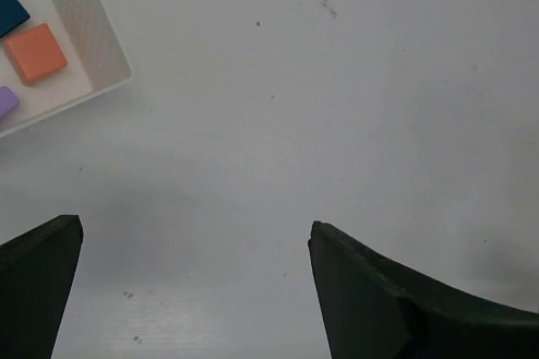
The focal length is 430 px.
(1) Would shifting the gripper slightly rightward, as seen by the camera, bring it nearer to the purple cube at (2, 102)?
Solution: no
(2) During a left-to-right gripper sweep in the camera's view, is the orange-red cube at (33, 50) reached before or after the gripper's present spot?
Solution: before
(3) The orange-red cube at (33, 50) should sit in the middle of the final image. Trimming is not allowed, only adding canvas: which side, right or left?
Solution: left
